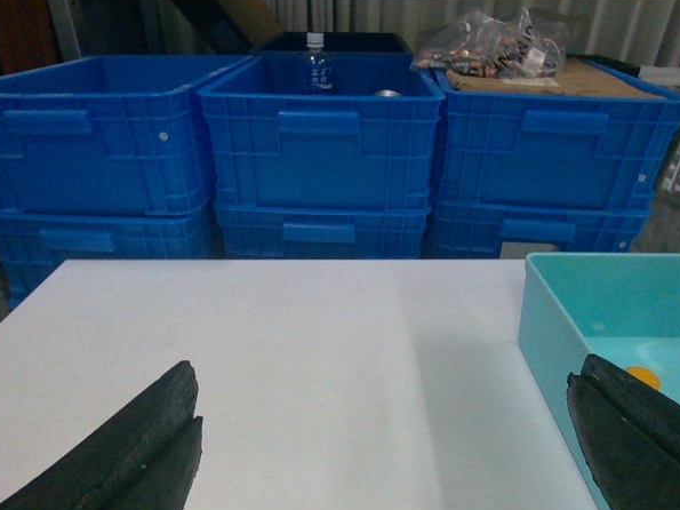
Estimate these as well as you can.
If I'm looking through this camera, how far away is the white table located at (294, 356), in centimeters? 47.1 centimeters.
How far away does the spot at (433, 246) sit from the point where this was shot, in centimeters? 73.0 centimeters.
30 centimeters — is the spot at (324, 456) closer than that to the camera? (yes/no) No.
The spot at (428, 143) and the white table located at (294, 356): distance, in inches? 12.9 inches.
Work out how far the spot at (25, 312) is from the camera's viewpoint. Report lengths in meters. 0.534 meters.
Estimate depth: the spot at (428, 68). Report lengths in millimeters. 775 millimeters.
